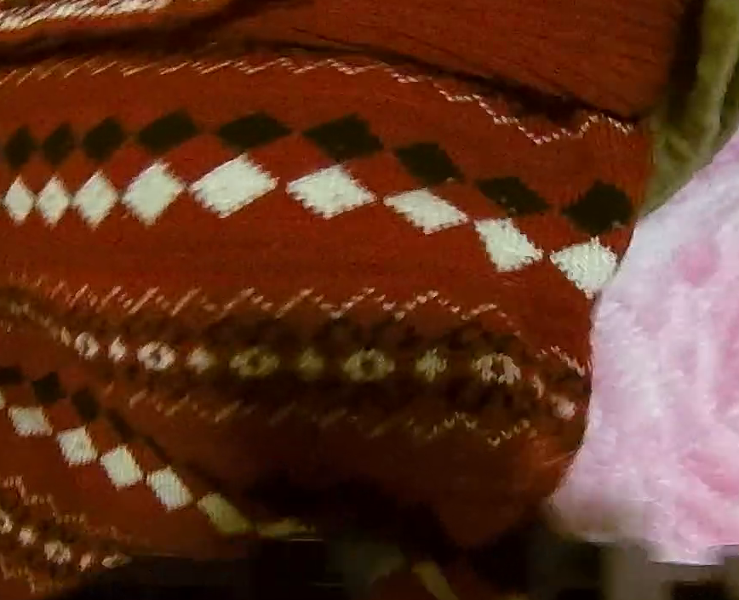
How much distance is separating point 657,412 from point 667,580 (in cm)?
8.8

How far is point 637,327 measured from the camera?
163 millimetres

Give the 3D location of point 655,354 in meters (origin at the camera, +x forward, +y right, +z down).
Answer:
(0.159, 0.077, 0.014)

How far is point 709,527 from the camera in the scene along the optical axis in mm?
141

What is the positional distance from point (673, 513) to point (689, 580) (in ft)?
0.265

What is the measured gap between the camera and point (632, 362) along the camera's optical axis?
0.527ft

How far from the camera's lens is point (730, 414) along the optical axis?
0.485 ft

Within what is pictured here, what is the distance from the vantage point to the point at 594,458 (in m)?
0.156

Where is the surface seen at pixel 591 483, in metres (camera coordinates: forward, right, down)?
(0.155, 0.058, 0.048)

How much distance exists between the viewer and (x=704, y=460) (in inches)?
5.77

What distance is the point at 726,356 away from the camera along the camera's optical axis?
15.2 centimetres

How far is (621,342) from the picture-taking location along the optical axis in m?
0.163

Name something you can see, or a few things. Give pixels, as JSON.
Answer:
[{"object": "red patterned knit sweater", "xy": [249, 280]}]
